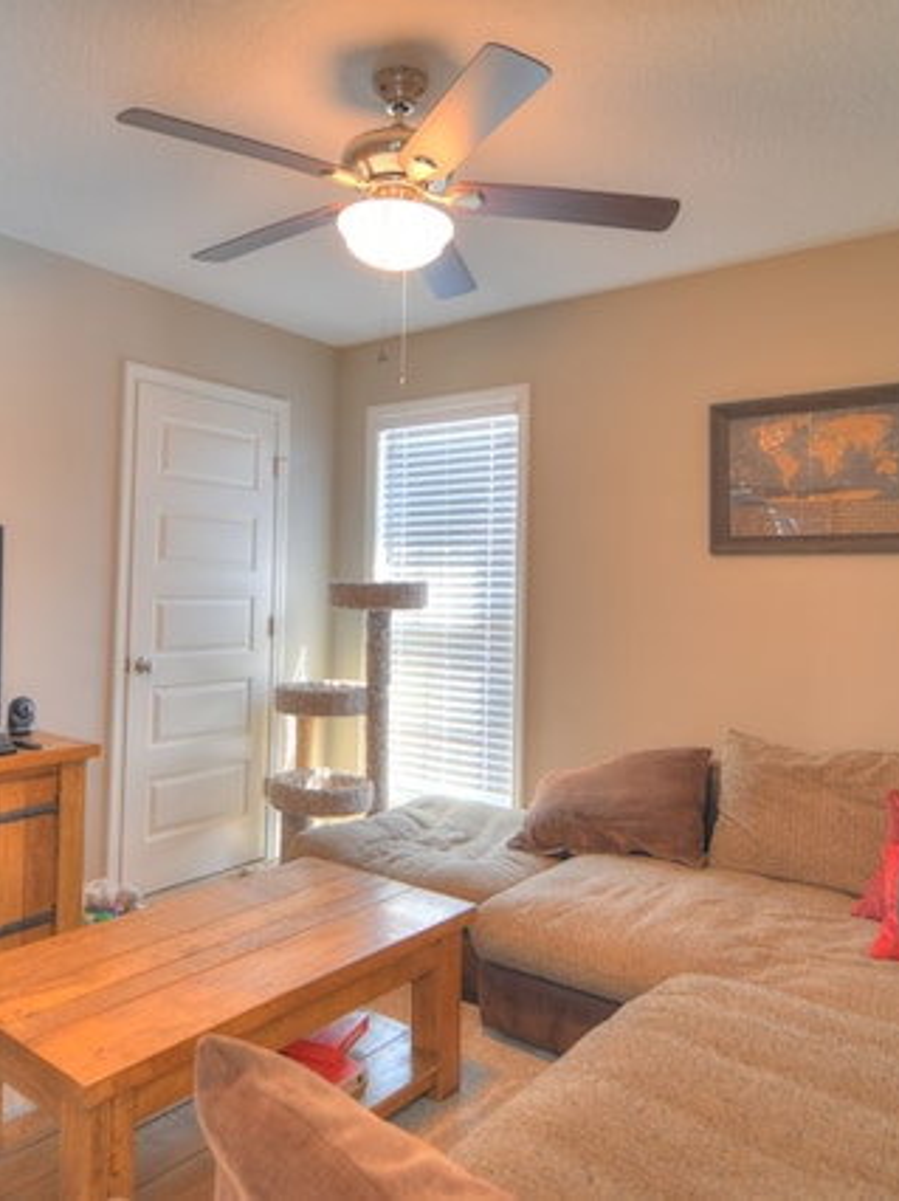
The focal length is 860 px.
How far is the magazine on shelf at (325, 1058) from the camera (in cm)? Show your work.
Opposite edges: (282, 1053), (369, 1016)
Physical size ≈ 22.7 cm
Apparent size = √((369 − 282)² + (1053 − 1016)²) = 95 px
Distance = focal length × physical size ÷ apparent size = 860 × 22.7 ÷ 95 = 205.5 cm
